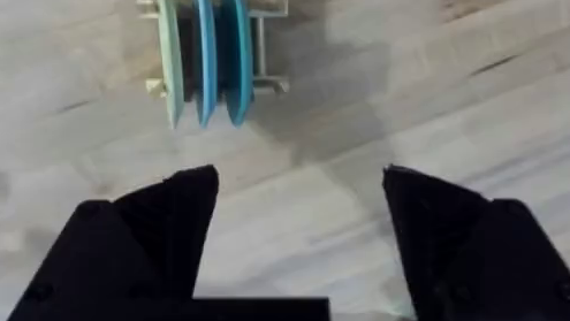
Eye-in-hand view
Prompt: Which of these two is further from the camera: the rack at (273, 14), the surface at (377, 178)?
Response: the surface at (377, 178)

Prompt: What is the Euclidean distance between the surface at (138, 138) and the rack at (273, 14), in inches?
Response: Roughly 6.7 in.

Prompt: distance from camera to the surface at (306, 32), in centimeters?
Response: That's 38.7 cm.

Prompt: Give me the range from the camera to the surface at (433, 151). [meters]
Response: Estimated at 0.444 m.

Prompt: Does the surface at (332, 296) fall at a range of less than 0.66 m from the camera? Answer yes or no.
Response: Yes

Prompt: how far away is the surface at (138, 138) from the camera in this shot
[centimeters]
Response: Estimated at 40.2 cm.

